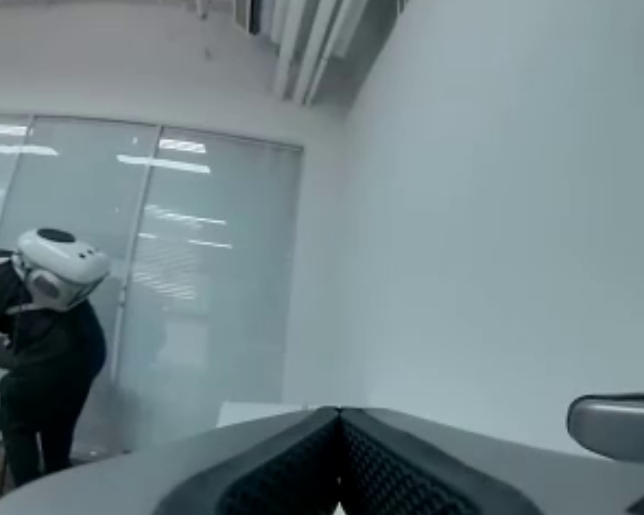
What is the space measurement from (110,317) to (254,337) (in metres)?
0.954

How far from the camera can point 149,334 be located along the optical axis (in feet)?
6.498

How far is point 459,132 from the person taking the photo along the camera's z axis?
93.0 cm

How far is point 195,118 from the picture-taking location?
2232 millimetres

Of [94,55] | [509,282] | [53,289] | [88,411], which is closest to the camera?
[509,282]

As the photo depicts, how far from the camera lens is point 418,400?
100.9 centimetres

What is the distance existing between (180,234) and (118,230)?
42.3cm

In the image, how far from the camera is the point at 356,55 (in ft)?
8.219

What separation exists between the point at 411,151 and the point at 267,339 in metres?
1.484

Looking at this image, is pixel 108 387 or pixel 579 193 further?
pixel 108 387

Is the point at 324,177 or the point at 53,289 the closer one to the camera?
the point at 53,289

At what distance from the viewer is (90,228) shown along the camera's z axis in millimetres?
1984

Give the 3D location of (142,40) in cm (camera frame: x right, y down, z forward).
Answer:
(-147.7, -176.0, 222.5)

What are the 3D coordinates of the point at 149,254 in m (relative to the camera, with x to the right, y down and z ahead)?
(-1.135, -0.017, 2.049)

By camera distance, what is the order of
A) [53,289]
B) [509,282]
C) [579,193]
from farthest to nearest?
[53,289] → [509,282] → [579,193]

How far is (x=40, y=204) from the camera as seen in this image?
191.9cm

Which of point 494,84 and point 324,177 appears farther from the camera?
point 324,177

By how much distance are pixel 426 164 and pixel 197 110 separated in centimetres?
187.0

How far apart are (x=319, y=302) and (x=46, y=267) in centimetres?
157.1

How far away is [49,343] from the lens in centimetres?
116.5

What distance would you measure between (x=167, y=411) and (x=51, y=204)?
1.619 meters

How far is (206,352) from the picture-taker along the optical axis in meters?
2.040

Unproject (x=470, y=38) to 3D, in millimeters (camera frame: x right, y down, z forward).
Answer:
(465, -695, 869)
